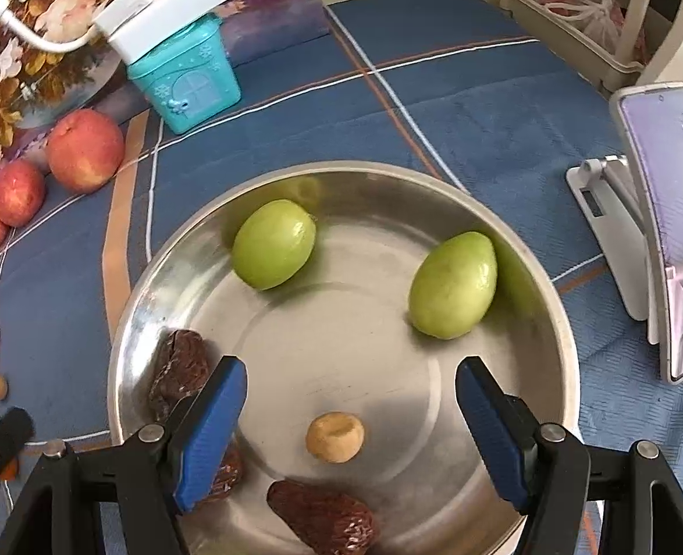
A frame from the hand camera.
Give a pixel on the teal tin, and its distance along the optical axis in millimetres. x=188, y=73, 228 millimetres
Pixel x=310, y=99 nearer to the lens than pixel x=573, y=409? No.
